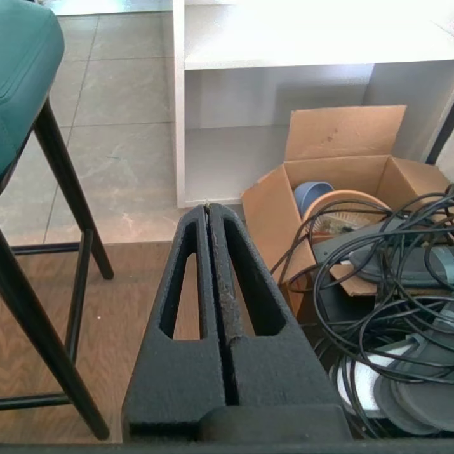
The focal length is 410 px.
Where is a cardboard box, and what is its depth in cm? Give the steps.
Location: (340, 137)
Edges: (243, 207), (395, 139)
Span in the image = √((395 − 243)² + (207 − 139)²) = 167 px
True span ≈ 35.5 cm
Depth = focal length × true span ÷ span in the image = 410 × 35.5 ÷ 167 = 87.2 cm
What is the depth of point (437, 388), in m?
0.455
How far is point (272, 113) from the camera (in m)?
1.204
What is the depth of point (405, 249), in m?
0.585
